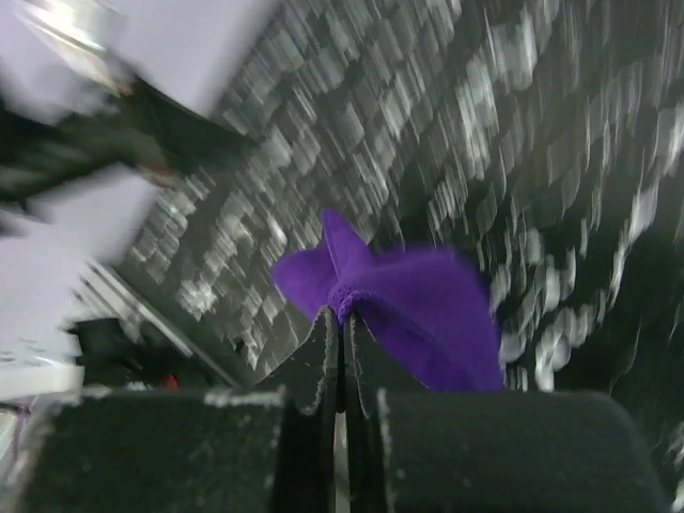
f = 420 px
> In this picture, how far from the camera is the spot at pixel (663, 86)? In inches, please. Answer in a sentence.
The camera is 17.6 in from the spot at pixel (663, 86).
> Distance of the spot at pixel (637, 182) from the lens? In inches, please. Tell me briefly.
Looks like 16.9 in.
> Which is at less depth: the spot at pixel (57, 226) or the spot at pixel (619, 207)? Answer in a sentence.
The spot at pixel (619, 207) is the nearer one.
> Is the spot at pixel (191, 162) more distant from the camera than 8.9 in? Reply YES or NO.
YES.
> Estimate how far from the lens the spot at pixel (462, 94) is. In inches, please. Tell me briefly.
Depth: 21.9 in.
